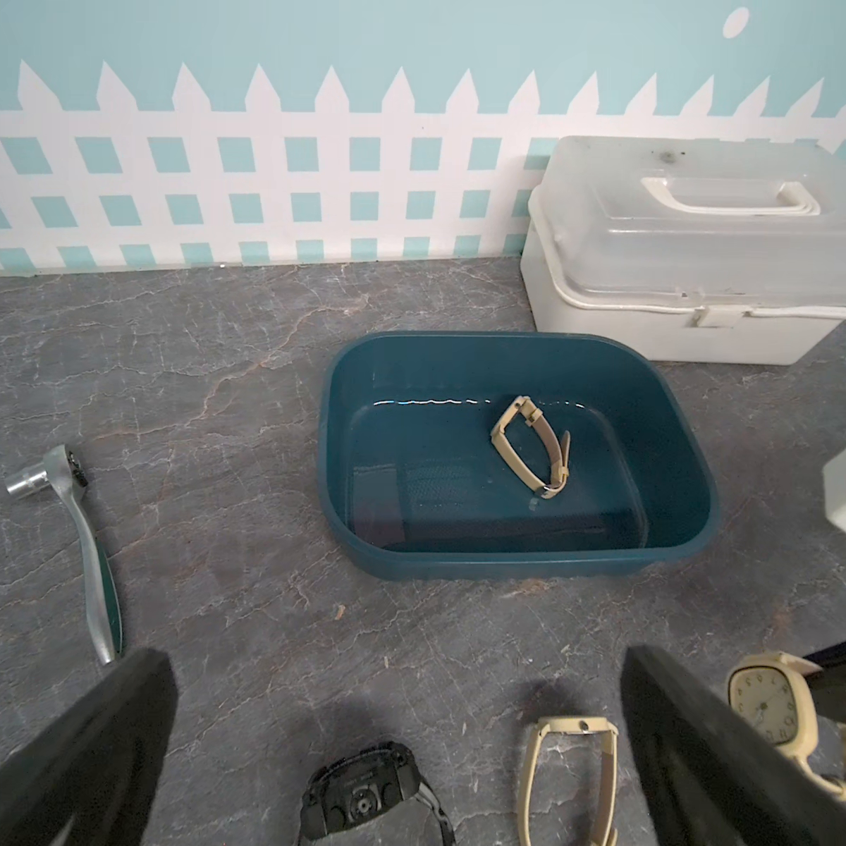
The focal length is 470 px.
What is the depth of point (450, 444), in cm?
37.0
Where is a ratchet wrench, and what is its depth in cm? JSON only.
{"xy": [96, 576], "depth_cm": 28.4}
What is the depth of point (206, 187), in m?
0.464
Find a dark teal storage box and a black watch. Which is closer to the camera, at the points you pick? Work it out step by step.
Dark teal storage box: at (440, 568), depth ≈ 26.7 cm
Black watch: at (360, 792), depth ≈ 20.9 cm
Compare the depths: 20.9 < 26.7
Closer to the camera: black watch
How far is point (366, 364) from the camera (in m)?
0.355
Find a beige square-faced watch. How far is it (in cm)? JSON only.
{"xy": [761, 696], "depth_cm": 20.7}
